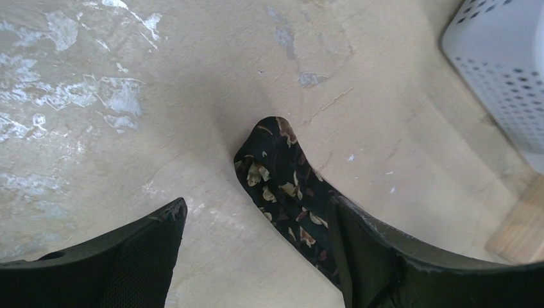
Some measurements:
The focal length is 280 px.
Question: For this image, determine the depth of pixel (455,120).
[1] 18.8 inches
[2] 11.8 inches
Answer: [2] 11.8 inches

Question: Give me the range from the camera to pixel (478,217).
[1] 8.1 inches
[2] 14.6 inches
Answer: [2] 14.6 inches

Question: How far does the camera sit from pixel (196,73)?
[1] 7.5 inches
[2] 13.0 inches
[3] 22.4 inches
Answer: [1] 7.5 inches

